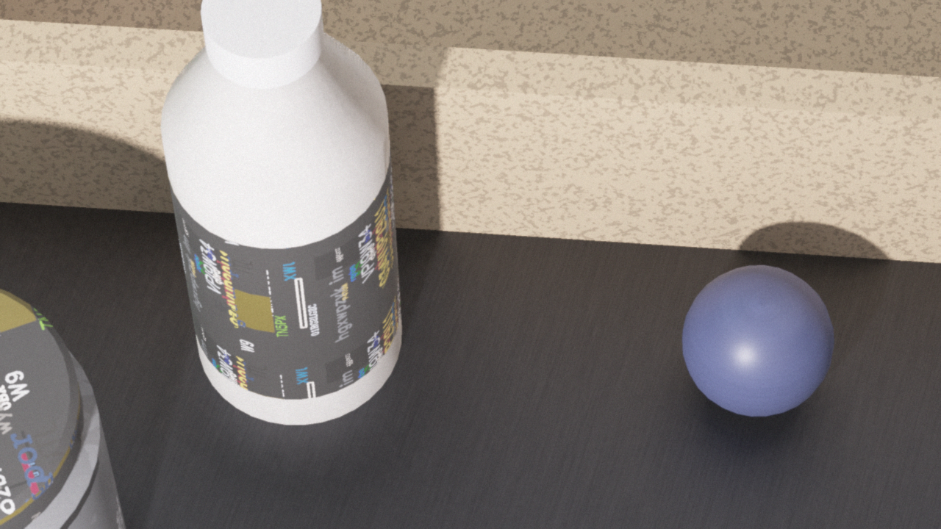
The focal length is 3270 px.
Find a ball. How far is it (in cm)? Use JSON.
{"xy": [758, 341], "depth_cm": 90.3}
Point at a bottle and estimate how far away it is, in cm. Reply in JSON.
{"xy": [284, 212], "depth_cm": 84.1}
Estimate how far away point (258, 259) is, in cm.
86.0
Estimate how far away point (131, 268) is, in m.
0.965
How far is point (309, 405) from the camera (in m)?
0.928
